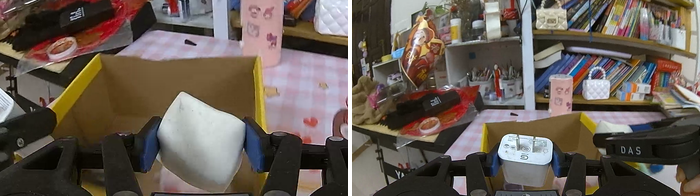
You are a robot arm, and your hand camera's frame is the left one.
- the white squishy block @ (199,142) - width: 4.4 cm
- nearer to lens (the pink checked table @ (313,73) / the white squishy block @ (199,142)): the white squishy block
